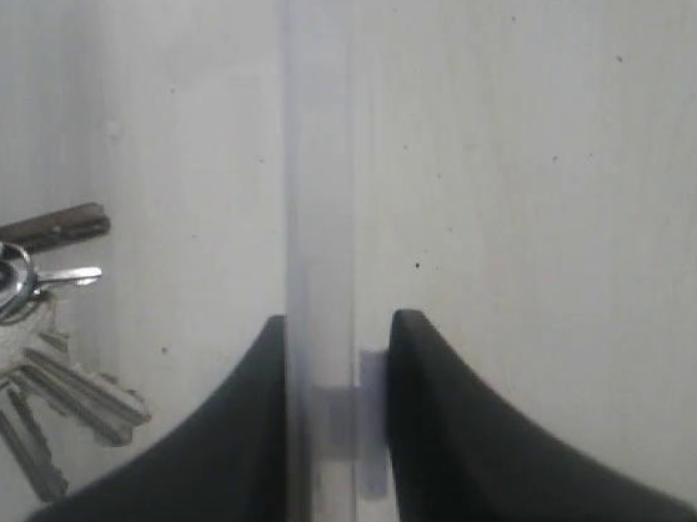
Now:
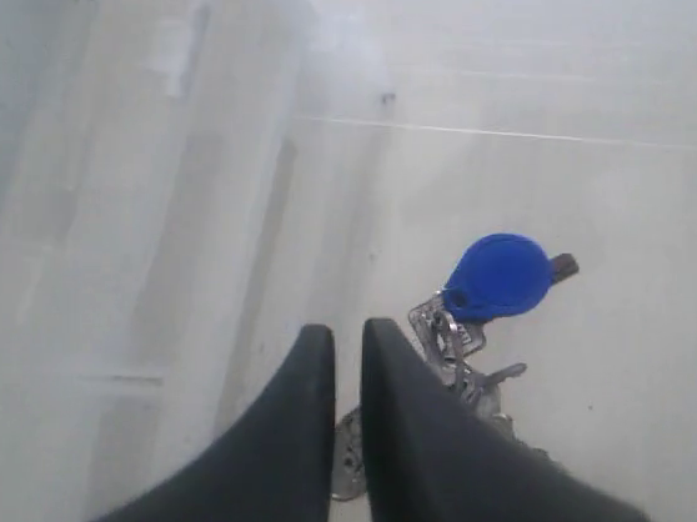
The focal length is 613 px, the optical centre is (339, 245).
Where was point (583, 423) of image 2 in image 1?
[398, 281]
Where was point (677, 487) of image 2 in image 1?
[512, 328]
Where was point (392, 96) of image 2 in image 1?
out of view
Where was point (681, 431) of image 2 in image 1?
[507, 262]
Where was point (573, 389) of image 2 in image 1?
[381, 243]
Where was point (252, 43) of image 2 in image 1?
out of view
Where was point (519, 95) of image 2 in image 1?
out of view
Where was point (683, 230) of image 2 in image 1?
[477, 9]
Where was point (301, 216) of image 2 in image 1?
out of view
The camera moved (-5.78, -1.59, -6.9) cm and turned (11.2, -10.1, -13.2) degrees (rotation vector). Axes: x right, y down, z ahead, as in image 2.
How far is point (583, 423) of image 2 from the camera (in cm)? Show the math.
Match in image 1: (398, 281)
Lens distortion: small
Without the rotation = (398, 281) rotated by (-11.2, 10.1, 13.2) degrees = (488, 433)
Shift in x = 488 − 583 = -95 px
Pixels from centre = 488 − 339 = 149 px
Depth = (focal length × move right − pixels from centre × move ahead) ÷ shift = (613 × (-5.78) − 149 × (-6.9)) ÷ (-95) = (-3543.14 − (-1028.1)) ÷ (-95) = -2515.04 ÷ (-95) = 26.5 cm
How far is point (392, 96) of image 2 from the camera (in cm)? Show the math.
Match in image 1: out of view, so can't triangulate
Estimated depth ≈ 34.6 cm
